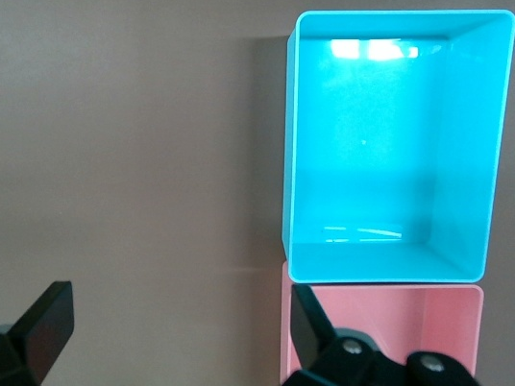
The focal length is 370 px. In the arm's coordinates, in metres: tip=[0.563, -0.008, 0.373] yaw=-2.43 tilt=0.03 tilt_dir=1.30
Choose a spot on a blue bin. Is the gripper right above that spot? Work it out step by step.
Blue bin: at (289, 146)
Spot straight below the gripper: (207, 163)
Offset right in the picture ≈ 0.106 m
Offset up in the picture ≈ 0.031 m
Picture right, in the arm's axes = (cos(yaw), sin(yaw)) = (cos(-2.43), sin(-2.43)) = (-0.757, -0.653)
Picture up, in the arm's axes = (-sin(yaw), cos(yaw)) = (0.653, -0.757)
Move = offset right · picture right + offset up · picture up = 0.106 · (-0.757, -0.653) + 0.031 · (0.653, -0.757) = (-0.060, -0.093) m
Target = tip + move = (0.563, -0.008) + (-0.060, -0.093) = (0.503, -0.101) m
Length of the move = √((-0.060)² + (-0.093)²) = 0.111 m
Lined up (within 0.02 m)? 0.111 ≥ 0.02, so no
